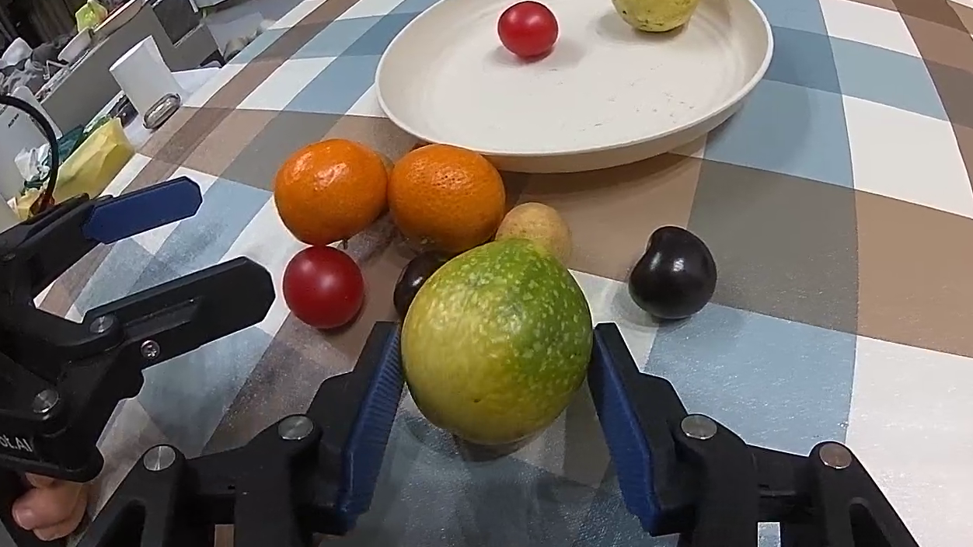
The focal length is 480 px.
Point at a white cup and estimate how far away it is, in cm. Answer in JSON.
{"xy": [142, 74], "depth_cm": 63.3}
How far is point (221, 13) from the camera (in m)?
2.93
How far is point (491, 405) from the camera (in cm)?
10.2
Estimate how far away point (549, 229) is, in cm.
16.0
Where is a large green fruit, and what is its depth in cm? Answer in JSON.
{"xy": [496, 343], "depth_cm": 10.4}
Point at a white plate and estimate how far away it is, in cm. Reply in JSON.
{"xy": [617, 95], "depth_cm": 23.1}
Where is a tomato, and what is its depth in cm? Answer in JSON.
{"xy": [323, 284], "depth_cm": 16.6}
